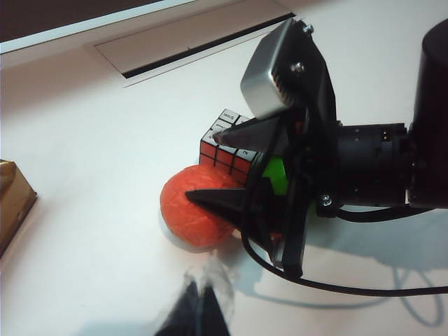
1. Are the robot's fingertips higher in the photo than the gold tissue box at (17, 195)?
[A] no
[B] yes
[A] no
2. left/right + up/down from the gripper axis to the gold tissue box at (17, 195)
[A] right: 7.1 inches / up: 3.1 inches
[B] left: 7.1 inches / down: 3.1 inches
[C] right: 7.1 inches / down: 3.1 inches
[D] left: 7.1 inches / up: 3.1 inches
[B] left: 7.1 inches / down: 3.1 inches
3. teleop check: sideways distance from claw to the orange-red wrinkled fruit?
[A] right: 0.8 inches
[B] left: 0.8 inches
[B] left: 0.8 inches
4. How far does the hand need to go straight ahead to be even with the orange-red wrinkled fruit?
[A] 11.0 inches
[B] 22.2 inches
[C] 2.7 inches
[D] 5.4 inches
[D] 5.4 inches
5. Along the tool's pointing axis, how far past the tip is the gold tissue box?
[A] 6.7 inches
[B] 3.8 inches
[A] 6.7 inches
